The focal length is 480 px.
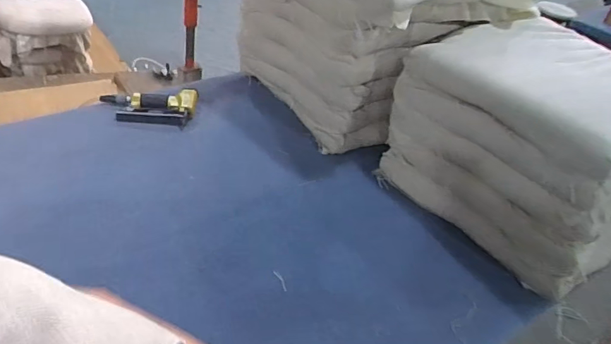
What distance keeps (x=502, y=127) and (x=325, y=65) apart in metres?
0.414

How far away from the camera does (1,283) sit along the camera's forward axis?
25.4 cm

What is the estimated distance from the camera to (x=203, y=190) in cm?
99.0

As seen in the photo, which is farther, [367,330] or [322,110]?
[322,110]

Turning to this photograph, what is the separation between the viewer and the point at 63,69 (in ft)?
7.412

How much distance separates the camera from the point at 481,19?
111.3 cm

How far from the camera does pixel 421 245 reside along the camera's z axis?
1.037 m

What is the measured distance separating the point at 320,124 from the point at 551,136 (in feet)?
1.745

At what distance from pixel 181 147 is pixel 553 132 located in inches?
29.97

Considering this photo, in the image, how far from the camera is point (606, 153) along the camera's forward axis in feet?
2.554

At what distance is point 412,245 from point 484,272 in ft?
0.508

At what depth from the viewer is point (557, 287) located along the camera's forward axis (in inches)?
37.12

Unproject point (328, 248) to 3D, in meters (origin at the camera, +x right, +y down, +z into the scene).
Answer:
(0.043, 0.152, 0.978)

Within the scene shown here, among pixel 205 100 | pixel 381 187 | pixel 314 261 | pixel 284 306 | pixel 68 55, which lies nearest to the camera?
pixel 284 306

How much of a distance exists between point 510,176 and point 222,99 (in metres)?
0.763

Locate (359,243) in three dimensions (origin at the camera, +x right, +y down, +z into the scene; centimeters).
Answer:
(10.8, 14.5, 99.8)

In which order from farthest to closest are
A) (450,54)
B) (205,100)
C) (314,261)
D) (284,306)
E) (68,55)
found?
(68,55), (205,100), (450,54), (314,261), (284,306)

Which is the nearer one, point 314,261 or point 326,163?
point 314,261

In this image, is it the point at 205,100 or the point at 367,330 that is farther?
the point at 205,100

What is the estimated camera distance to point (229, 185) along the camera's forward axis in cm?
103.7

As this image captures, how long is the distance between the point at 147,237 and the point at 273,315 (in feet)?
0.916

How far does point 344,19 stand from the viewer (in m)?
1.025

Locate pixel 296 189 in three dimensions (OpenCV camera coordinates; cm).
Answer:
(-2.4, 3.9, 109.8)
